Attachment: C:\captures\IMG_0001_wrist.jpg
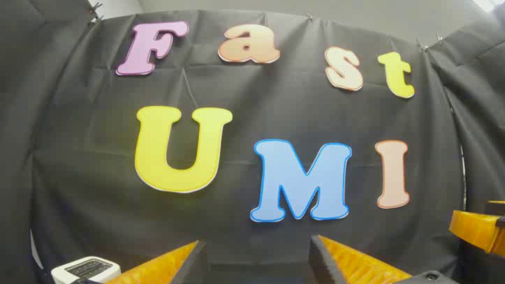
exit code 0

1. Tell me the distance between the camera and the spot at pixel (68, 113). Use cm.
approx. 69.7 centimetres
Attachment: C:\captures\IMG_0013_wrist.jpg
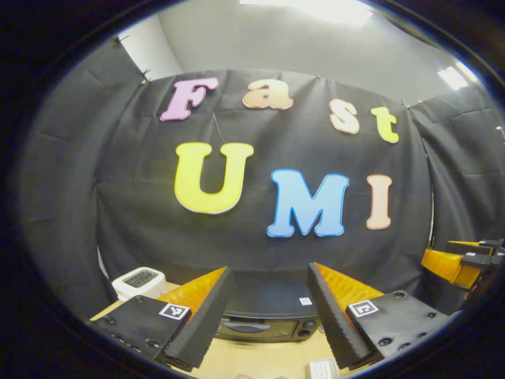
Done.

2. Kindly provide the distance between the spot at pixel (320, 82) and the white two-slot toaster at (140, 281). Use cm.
approx. 138.3 centimetres
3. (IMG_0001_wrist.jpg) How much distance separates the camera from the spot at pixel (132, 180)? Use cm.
approx. 68.8 centimetres
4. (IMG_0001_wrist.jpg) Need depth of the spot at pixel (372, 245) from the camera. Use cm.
approx. 70.2 centimetres
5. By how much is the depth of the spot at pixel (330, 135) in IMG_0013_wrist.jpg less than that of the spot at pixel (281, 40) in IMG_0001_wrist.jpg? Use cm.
11.7 centimetres
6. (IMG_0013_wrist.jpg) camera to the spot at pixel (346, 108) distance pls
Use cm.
approx. 74.2 centimetres
